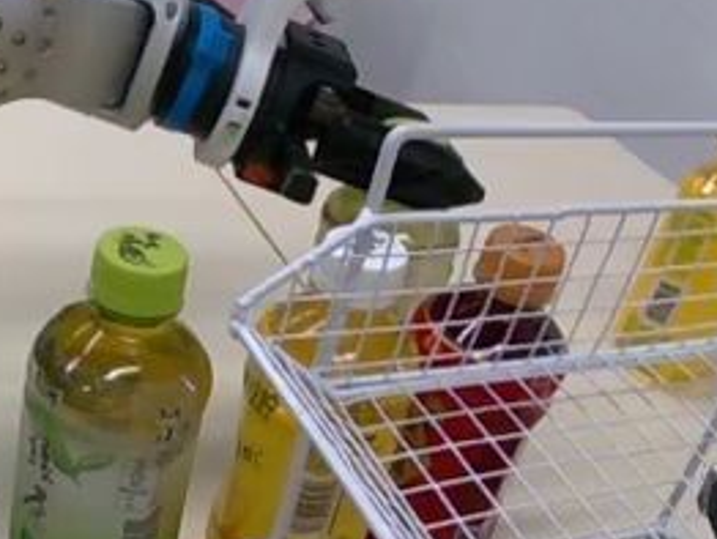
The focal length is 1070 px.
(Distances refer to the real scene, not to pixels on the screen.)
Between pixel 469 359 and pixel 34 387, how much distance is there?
0.482ft

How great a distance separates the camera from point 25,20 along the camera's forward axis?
366mm

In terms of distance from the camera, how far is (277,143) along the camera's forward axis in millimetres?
424

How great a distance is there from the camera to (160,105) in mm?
410

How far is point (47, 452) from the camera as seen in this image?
33.5cm

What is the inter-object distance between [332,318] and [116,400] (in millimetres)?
79

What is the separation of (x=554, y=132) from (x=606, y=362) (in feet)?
0.34

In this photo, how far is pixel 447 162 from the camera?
0.44 m

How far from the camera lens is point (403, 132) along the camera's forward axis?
27.2cm

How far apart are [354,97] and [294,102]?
26mm

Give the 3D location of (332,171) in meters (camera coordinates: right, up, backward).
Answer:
(-0.011, 0.038, -0.431)

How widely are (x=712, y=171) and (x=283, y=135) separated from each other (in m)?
0.28

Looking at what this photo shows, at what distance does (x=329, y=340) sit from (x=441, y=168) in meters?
0.16

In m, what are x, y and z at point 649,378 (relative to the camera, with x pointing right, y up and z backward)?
(0.165, -0.064, -0.619)

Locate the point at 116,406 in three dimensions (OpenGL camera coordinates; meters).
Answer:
(-0.075, -0.042, -0.324)

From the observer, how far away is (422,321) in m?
0.39

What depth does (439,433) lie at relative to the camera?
0.38 meters

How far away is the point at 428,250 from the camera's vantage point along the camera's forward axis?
0.37 metres
